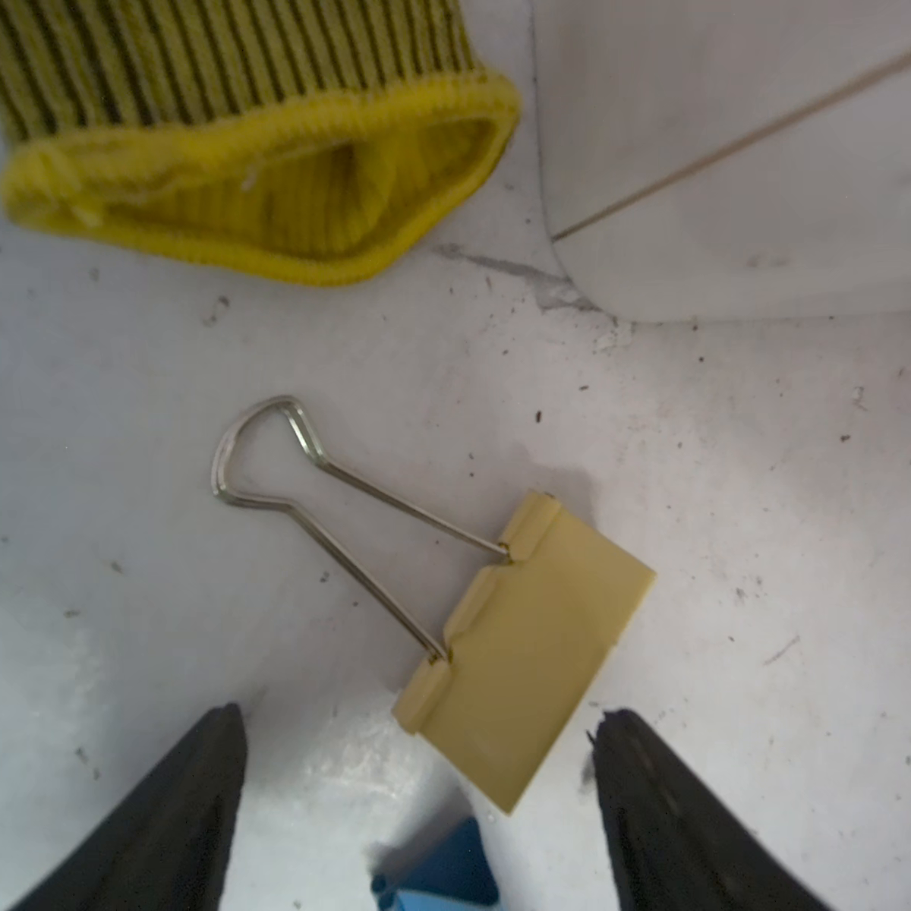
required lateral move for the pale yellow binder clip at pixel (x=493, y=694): right
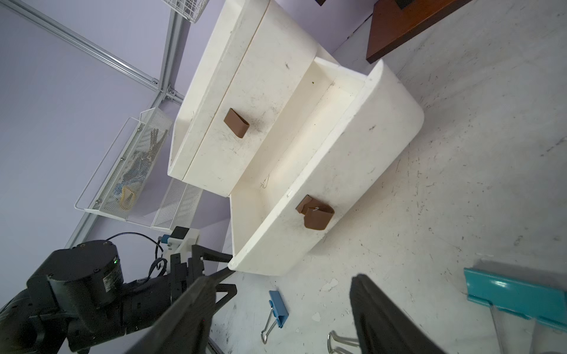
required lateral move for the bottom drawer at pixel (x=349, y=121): right
